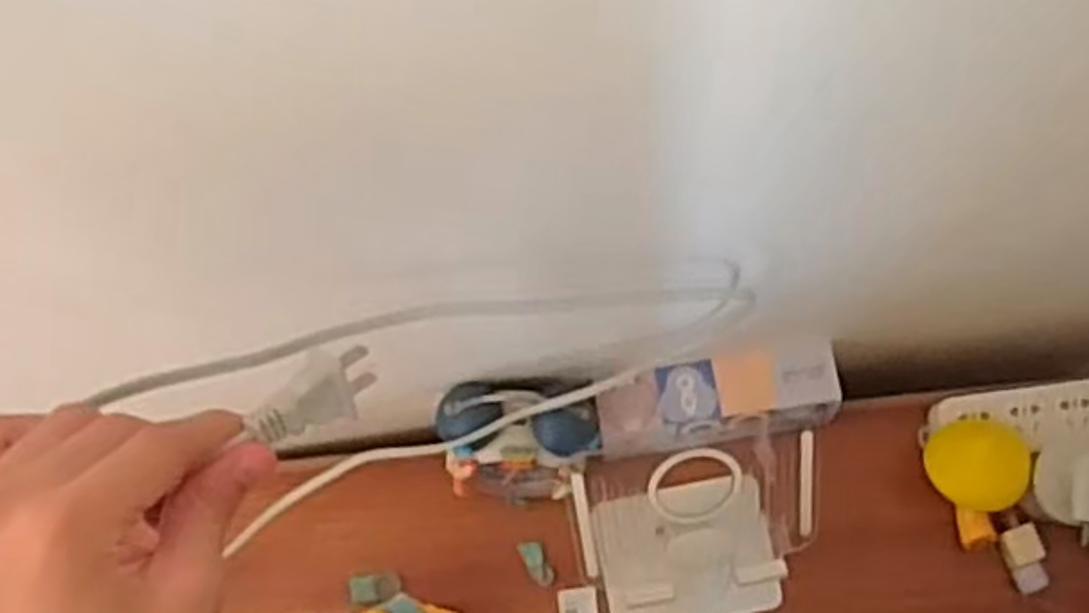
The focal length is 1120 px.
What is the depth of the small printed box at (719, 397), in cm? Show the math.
Opposite edges: (599, 420), (839, 375)
Real span ≈ 18.5 cm
Apparent span = sqrt((839 - 599)^2 + (420 - 375)^2) = 244 px
Depth = focal length * real span / apparent span = 1120 * 18.5 / 244 = 84.9 cm
